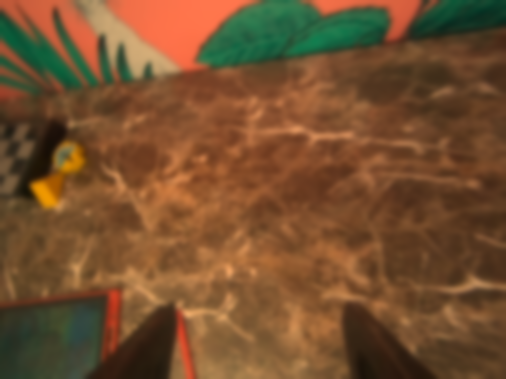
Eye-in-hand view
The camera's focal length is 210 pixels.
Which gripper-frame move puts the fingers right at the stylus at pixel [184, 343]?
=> left: 8.6 centimetres, down: 17.6 centimetres, forward: 8.9 centimetres
